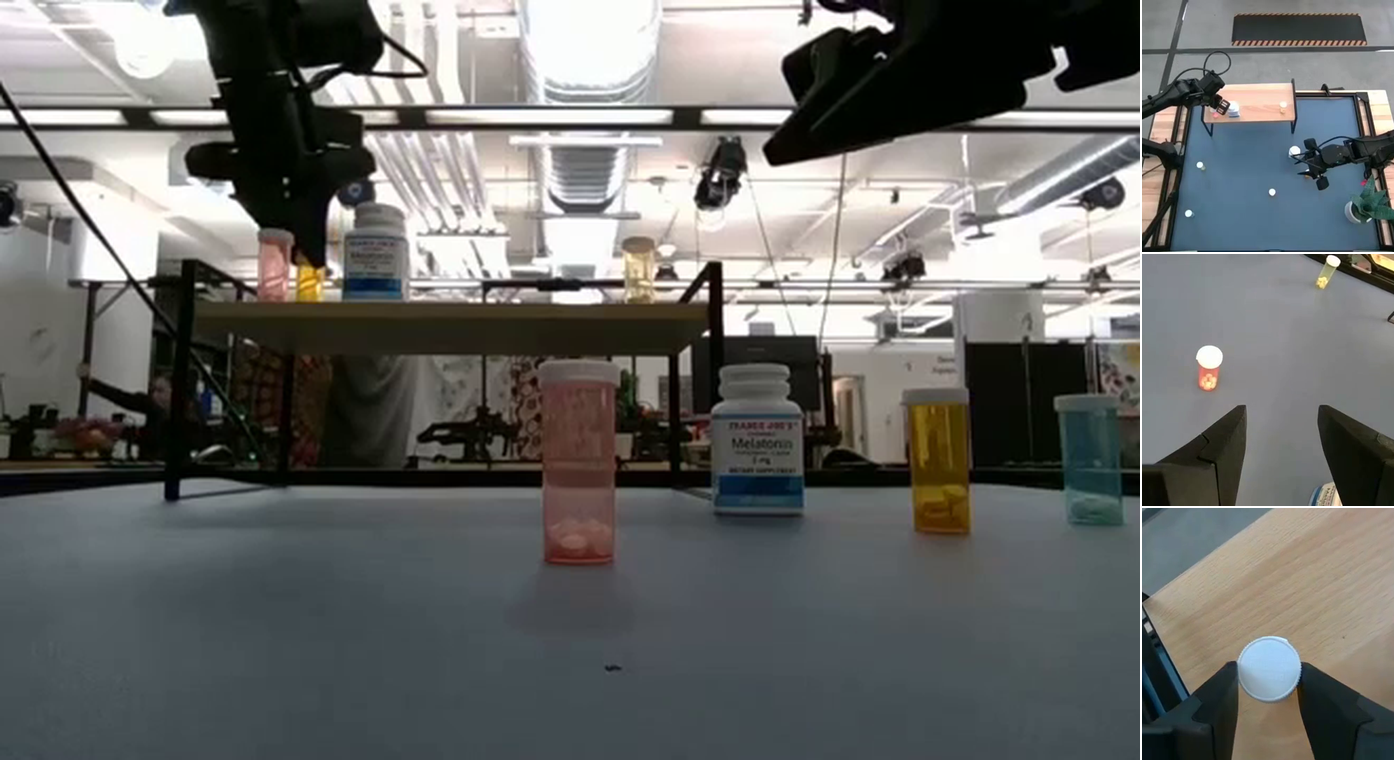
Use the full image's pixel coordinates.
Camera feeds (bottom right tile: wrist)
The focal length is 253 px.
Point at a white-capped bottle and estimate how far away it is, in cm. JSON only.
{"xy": [1268, 668], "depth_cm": 10.1}
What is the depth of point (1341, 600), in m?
0.16
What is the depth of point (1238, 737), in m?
0.16
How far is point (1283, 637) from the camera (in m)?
0.17
